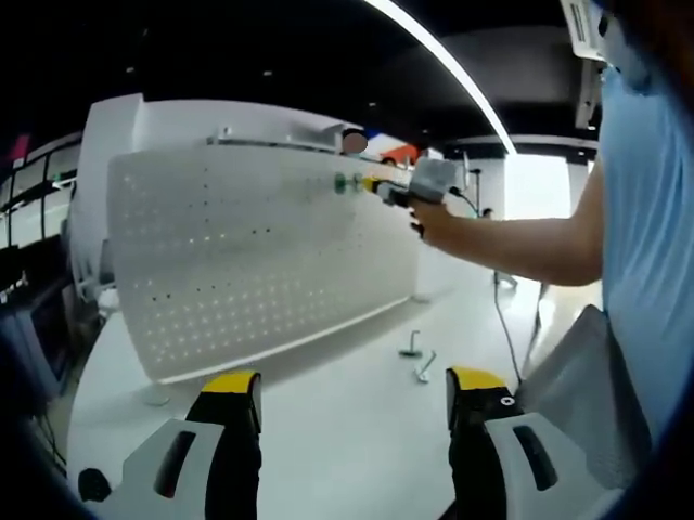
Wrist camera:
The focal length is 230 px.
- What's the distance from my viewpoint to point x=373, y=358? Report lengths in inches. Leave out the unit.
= 15.6
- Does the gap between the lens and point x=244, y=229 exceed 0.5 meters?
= Nope.
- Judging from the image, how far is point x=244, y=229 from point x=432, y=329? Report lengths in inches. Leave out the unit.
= 17.2
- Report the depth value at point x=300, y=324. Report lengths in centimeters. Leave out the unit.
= 43.5
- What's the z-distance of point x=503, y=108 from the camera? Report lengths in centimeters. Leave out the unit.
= 248.5
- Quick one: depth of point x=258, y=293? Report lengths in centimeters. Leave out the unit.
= 36.7
